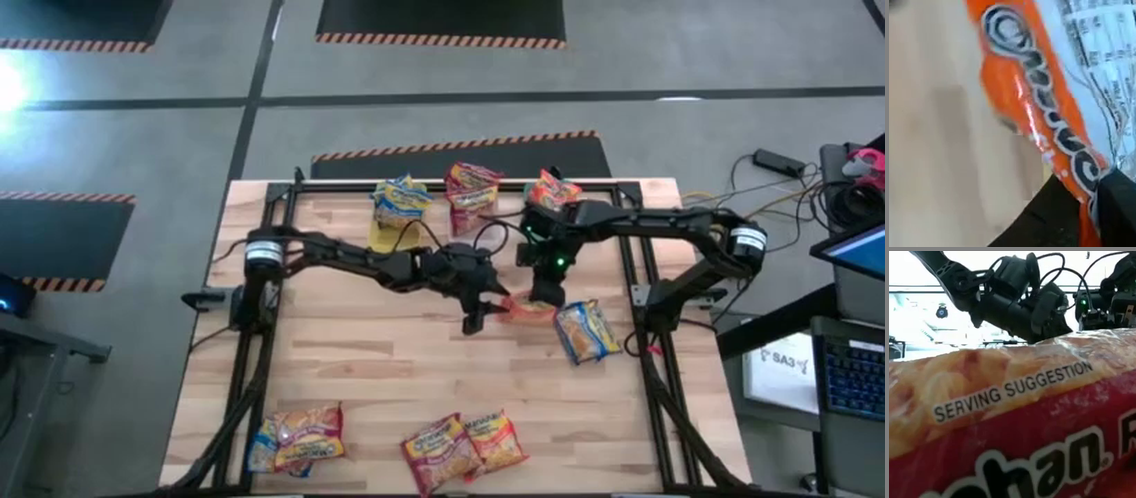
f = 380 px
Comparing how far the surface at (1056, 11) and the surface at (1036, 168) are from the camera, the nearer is the surface at (1056, 11).
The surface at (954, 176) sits 10.1 inches from the camera.
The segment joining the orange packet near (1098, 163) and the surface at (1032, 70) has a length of 1.1 inches.
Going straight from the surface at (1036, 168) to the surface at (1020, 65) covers 5.4 inches.
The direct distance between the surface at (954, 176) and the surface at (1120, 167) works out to 6.9 inches.
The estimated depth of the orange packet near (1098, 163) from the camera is 3.6 inches.
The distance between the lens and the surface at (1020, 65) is 3.4 inches.
